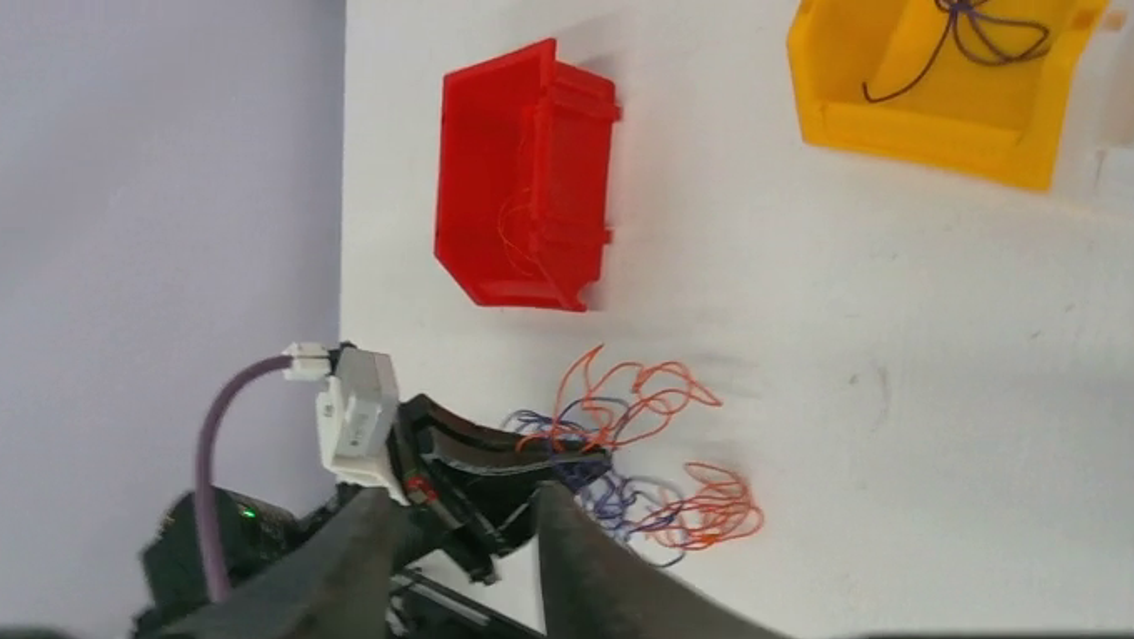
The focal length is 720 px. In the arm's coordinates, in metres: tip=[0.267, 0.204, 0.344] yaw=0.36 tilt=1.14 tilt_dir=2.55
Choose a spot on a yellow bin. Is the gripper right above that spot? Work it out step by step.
Yellow bin: pixel (854, 40)
Where the gripper would land: (980, 409)
Offset right in the picture ≈ -0.050 m
Offset up in the picture ≈ 0.188 m
Picture right, in the arm's axes = (cos(yaw), sin(yaw)) = (cos(0.36), sin(0.36)) = (0.936, 0.352)
Picture up, in the arm's axes = (-sin(yaw), cos(yaw)) = (-0.352, 0.936)
Move = offset right × picture right + offset up × picture up = -0.050 × (0.936, 0.352) + 0.188 × (-0.352, 0.936) = (-0.113, 0.158) m
Goal = tip + move = (0.267, 0.204) + (-0.113, 0.158) = (0.154, 0.362) m
Length of the move = √((-0.113)² + 0.158²) = 0.194 m
Lined up (within 0.02 m)? 0.194 ≥ 0.02, so no
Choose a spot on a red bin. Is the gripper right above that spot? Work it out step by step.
Red bin: pixel (534, 254)
Where the gripper would land: (980, 409)
Offset right in the picture ≈ -0.243 m
Offset up in the picture ≈ 0.099 m
Picture right, in the arm's axes = (cos(yaw), sin(yaw)) = (cos(0.36), sin(0.36)) = (0.936, 0.352)
Picture up, in the arm's axes = (-sin(yaw), cos(yaw)) = (-0.352, 0.936)
Move = offset right × picture right + offset up × picture up = -0.243 × (0.936, 0.352) + 0.099 × (-0.352, 0.936) = (-0.262, 0.007) m
Goal = tip + move = (0.267, 0.204) + (-0.262, 0.007) = (0.005, 0.211) m
Length of the move = √((-0.262)² + 0.007²) = 0.262 m
Lined up (within 0.02 m)? 0.262 ≥ 0.02, so no
